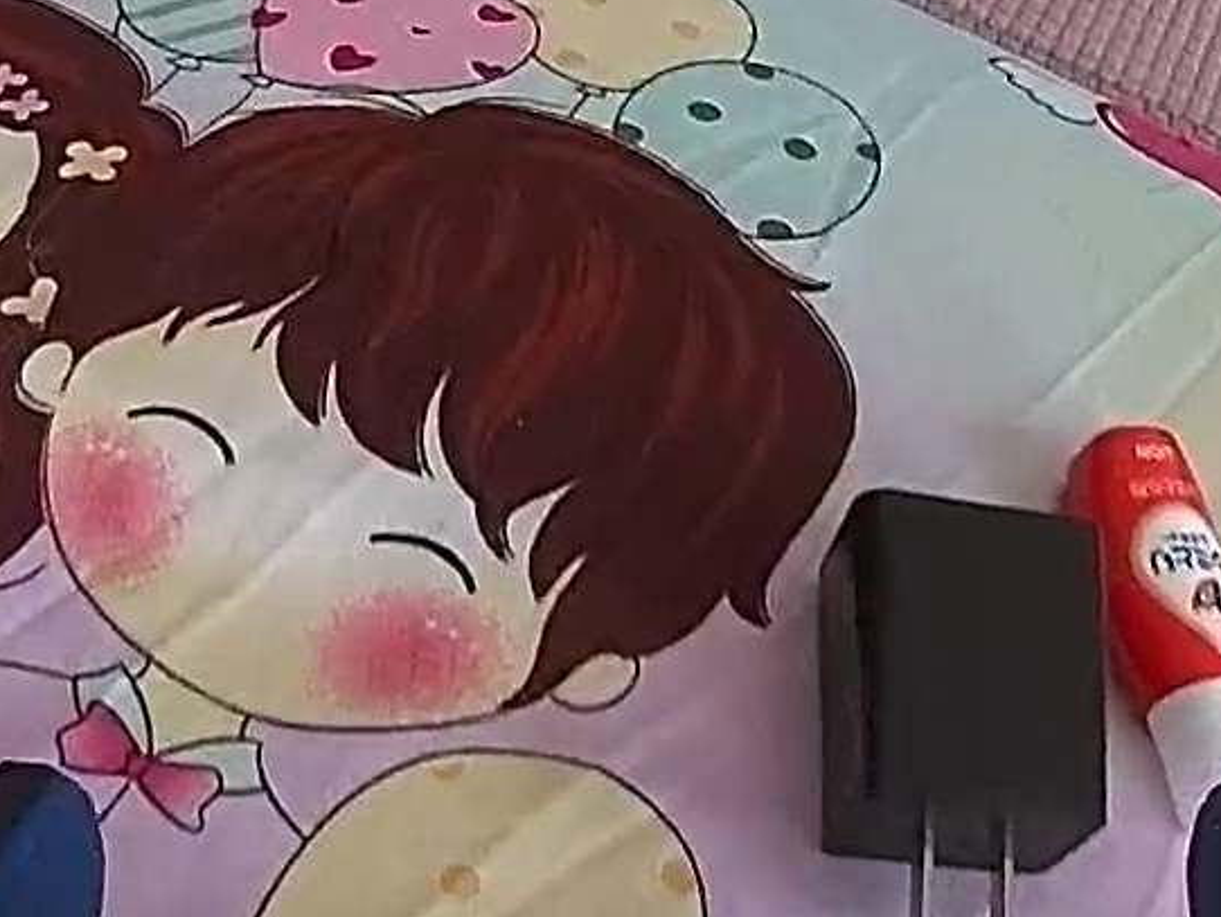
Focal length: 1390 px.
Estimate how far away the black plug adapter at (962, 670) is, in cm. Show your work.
Real size ≈ 5.6 cm
Edge pixels: (957, 501), (968, 870)
Size in pixels = √((968 - 957)² + (870 - 501)²) = 369 px
Distance = focal length × real size / size in pixels = 1390 × 5.6 / 369 = 21.1 cm
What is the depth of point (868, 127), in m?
0.311
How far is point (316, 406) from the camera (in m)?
0.234
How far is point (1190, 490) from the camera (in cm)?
23.8
